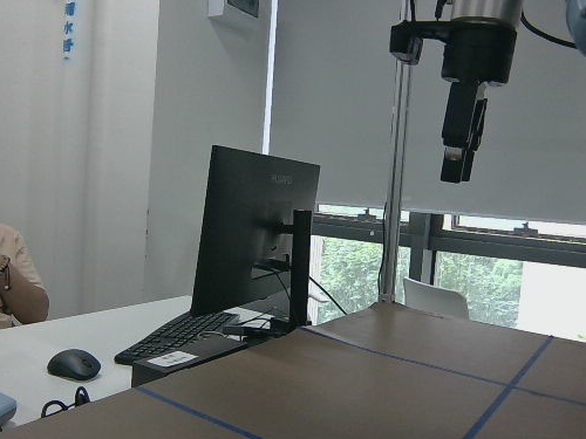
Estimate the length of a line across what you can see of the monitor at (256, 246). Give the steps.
True size ~ 31.4 cm
Edges: (249, 303), (269, 156)
Size in pixels = sqrt((269 - 249)**2 + (303 - 156)**2) = 148 px
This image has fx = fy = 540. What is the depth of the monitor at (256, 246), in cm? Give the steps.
Depth = focal length * true size / size in pixels = 540 * 31.4 / 148 = 114.6 cm
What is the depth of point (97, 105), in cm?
244.6
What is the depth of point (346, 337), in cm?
103.2
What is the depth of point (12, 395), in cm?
91.6
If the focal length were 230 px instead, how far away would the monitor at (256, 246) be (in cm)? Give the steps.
Depth = focal length * true size / size in pixels = 230 * 31.4 / 148 = 48.8 cm
